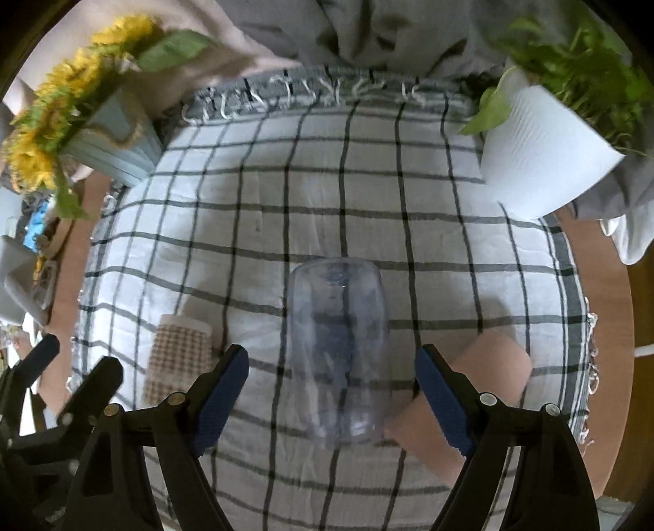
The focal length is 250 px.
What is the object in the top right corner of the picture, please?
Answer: A green plant in a white pot
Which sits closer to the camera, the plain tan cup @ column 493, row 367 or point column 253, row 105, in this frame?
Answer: the plain tan cup @ column 493, row 367
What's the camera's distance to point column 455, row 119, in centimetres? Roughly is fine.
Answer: 26 centimetres
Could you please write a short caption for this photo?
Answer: Robot grippers reach over a table with a checked cloth, cups and potted plants.
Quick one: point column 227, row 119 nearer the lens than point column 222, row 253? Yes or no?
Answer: no
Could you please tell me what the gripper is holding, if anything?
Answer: The grippers do not appear to be holding anything.
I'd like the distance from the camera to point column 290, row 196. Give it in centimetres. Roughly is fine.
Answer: 25 centimetres
